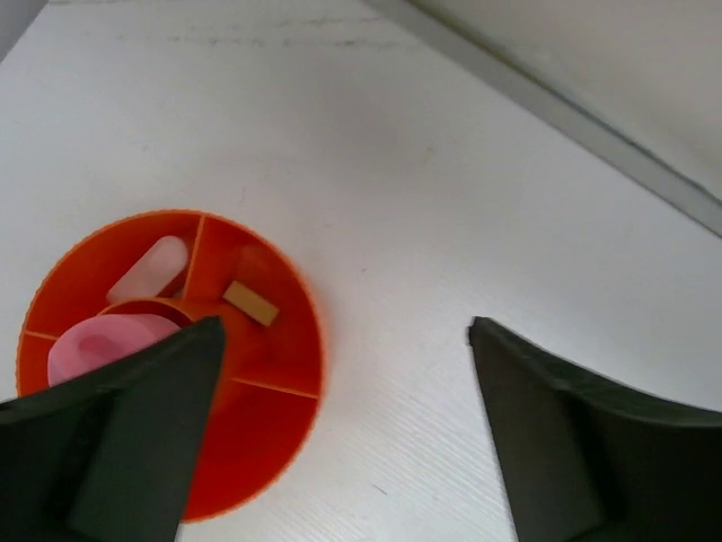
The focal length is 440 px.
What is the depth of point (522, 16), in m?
0.284
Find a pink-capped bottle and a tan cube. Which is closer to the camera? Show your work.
Pink-capped bottle: at (107, 339), depth ≈ 15.4 cm
Tan cube: at (251, 303), depth ≈ 24.8 cm
Depths: 15.4 < 24.8
Closer: pink-capped bottle
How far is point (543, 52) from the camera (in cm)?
30.1
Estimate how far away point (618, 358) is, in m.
0.295
